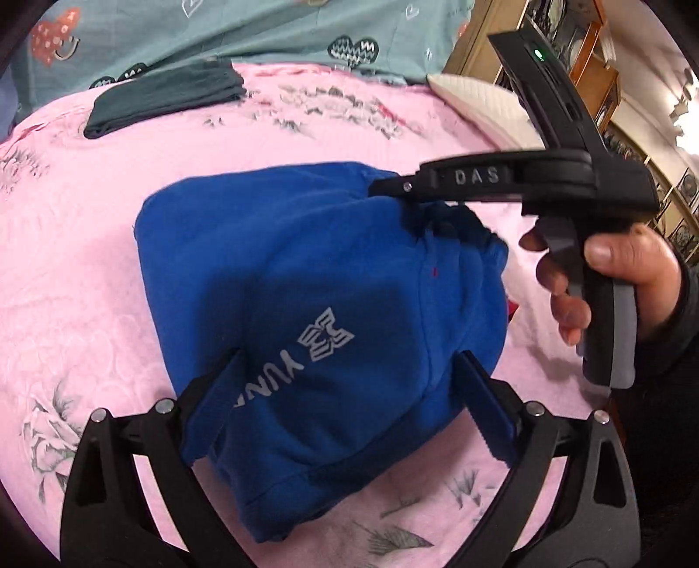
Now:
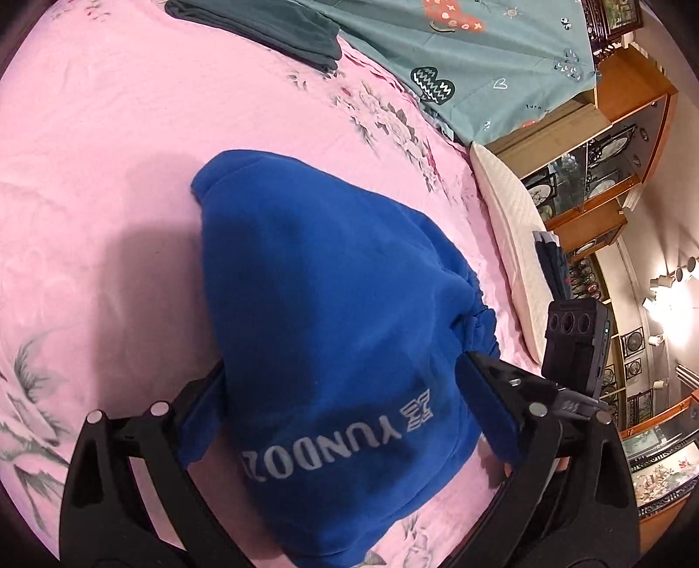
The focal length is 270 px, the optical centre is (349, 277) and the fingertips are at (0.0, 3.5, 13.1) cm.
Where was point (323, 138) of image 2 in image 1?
[247, 151]
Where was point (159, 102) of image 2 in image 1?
[107, 202]
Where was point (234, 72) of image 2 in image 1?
[155, 148]
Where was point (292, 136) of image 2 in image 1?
[215, 165]
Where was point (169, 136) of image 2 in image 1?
[119, 219]
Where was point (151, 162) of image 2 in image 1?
[112, 241]
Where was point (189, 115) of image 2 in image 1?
[129, 197]
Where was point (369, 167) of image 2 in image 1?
[304, 150]
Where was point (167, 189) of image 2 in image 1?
[125, 252]
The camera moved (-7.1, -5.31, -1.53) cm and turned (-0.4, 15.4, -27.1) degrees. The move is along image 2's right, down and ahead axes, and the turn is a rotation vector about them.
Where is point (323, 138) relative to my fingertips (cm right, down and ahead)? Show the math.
Same point in image 1: (247, 151)
Lens distortion: significant, but it mostly cancels in the depth
Without the rotation = (247, 151) rotated by (0.4, -15.4, 27.1) degrees = (238, 79)
Disparity in x = 238 - 323 = -85 px
Pixels from centre = 238 - 349 = -111 px
Depth = (focal length * move right - pixels from centre * move ahead) / disparity = (270 * (-7.1) - (-111) * (-1.53)) / (-85) = (-1917 - 169.83) / (-85) = -2086.83 / (-85) = 24.6 cm
Right of the camera ≈ -2.7 cm
Down from the camera ≈ -14.1 cm
Offset = (right, down, depth) - fingertips = (-2.7, -14.1, 24.6) - (0.0, 3.5, 13.1) = (-2.7, -17.6, 11.5) cm
Between the fingers? no
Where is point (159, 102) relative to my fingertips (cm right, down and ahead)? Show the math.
Same point in image 1: (107, 202)
Lens distortion: too large to triangulate
Depth ≈ 12.0 cm
Right of the camera ≈ -13.1 cm
Down from the camera ≈ -12.0 cm
Offset = (right, down, depth) - fingertips = (-13.1, -12.0, 12.0) - (0.0, 3.5, 13.1) = (-13.1, -15.5, -1.1) cm
Between the fingers? no
